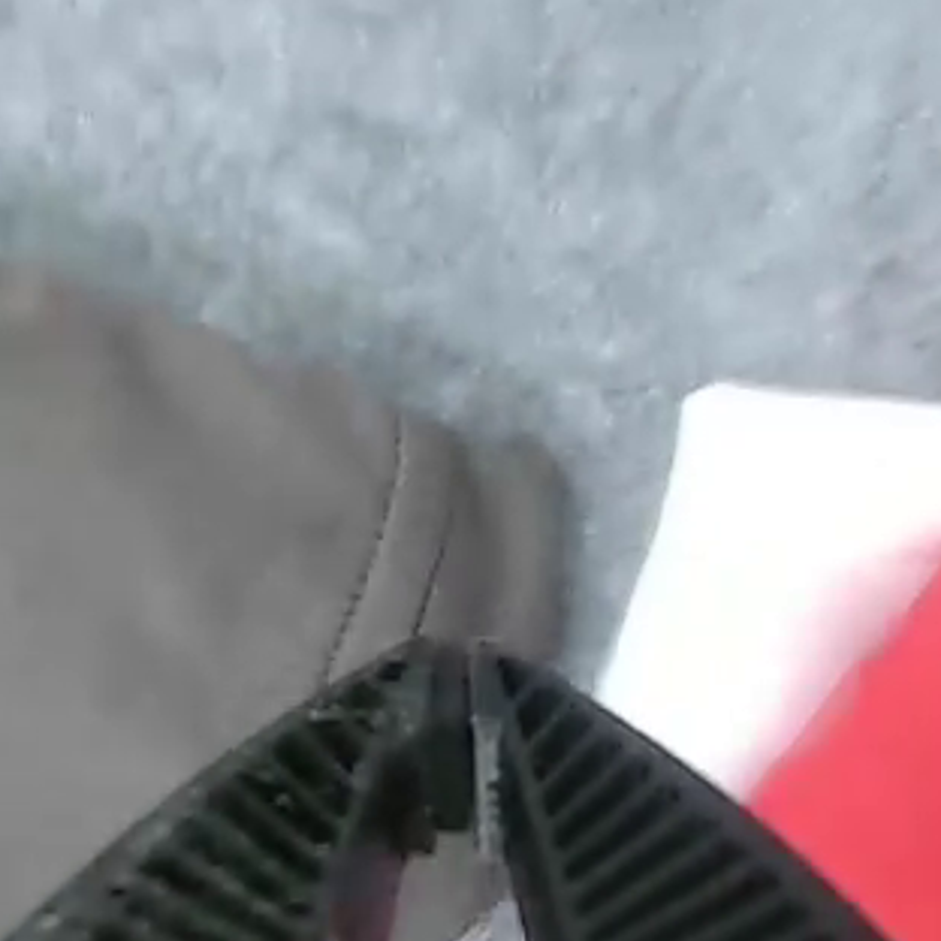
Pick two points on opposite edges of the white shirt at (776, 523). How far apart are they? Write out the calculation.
Actual span ≈ 3.4 cm
Opposite edges: (678, 439), (891, 622)
Span in the image = √((891 - 678)² + (622 - 439)²) = 281 px
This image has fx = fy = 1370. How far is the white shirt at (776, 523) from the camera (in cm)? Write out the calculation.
Depth = focal length × actual span / span in the image = 1370 × 3.4 / 281 = 16.6 cm
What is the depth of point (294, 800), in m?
0.108
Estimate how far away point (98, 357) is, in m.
0.163
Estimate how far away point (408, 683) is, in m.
0.126
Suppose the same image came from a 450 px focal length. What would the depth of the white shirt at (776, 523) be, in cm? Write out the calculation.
Depth = focal length × actual span / span in the image = 450 × 3.4 / 281 = 5.4 cm
